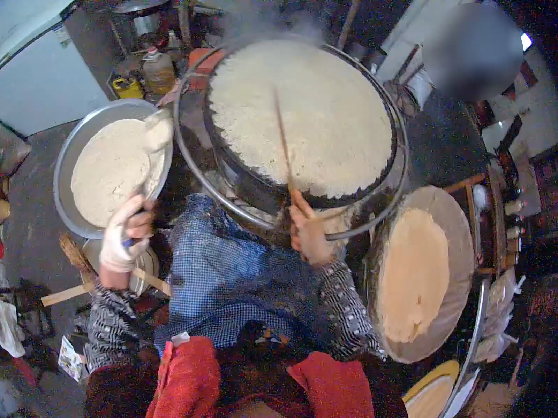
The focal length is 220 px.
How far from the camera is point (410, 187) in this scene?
704 mm

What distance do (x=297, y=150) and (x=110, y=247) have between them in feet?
1.54

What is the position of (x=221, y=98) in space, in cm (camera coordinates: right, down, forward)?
(-14.9, -30.5, 52.0)

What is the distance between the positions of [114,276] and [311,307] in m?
0.37

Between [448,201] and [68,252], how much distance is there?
1569 millimetres

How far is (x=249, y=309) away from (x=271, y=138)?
1.356ft

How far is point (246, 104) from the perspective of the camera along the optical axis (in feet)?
1.73

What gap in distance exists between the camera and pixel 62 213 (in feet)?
1.55

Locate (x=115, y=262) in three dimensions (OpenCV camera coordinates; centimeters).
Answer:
(-26.2, 9.0, 26.5)

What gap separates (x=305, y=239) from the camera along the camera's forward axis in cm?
44.7

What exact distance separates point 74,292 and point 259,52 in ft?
3.28

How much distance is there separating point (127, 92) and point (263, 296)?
1.24 meters

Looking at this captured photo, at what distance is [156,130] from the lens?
0.46 metres

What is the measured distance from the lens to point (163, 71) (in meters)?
0.83

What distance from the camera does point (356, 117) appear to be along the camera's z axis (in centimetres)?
60.7

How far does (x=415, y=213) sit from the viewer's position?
814mm

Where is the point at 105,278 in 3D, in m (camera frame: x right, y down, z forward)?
(-0.289, 0.122, 0.259)

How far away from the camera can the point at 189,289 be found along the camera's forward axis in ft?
1.45
